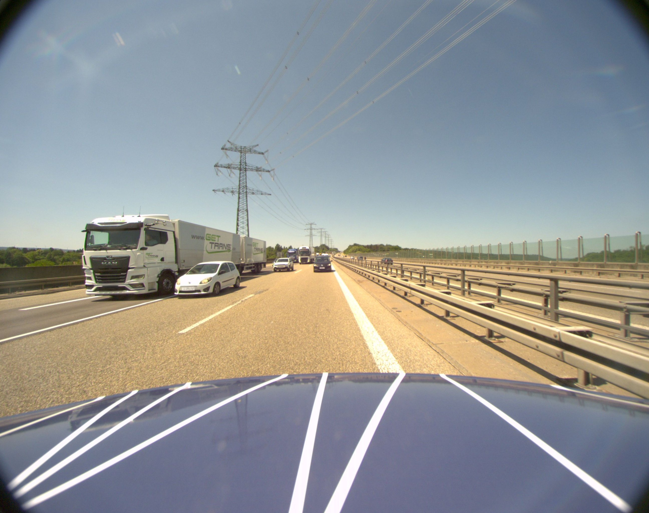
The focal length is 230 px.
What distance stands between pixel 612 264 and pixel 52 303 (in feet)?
123

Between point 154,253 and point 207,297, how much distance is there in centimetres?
291

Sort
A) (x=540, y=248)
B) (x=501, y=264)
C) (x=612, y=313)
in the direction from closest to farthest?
(x=612, y=313)
(x=540, y=248)
(x=501, y=264)

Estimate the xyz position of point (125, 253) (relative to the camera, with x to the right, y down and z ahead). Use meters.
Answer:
(-7.99, -0.24, 9.07)

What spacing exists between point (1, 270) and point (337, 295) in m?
17.1

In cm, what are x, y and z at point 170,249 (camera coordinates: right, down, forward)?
(-741, -47, 1090)

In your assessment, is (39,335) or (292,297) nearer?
(39,335)

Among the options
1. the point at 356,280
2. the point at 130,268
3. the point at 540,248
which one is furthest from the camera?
the point at 540,248

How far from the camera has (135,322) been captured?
21.2ft

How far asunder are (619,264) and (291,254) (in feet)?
180

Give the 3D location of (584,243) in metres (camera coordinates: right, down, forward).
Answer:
(24.28, -1.42, 21.35)

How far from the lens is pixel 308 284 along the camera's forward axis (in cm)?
1337

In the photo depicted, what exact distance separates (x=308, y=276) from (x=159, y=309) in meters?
11.7

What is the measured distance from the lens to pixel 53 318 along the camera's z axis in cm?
717

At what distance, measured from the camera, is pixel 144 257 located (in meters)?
9.25

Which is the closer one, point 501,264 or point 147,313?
point 147,313

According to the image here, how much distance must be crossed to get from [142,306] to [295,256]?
5230cm

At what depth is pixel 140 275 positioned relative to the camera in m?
9.18

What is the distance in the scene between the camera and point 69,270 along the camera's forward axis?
14.7m

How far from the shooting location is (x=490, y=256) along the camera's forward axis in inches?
1331

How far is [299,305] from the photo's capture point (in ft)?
25.9

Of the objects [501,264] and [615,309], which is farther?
[501,264]

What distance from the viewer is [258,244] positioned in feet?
79.6
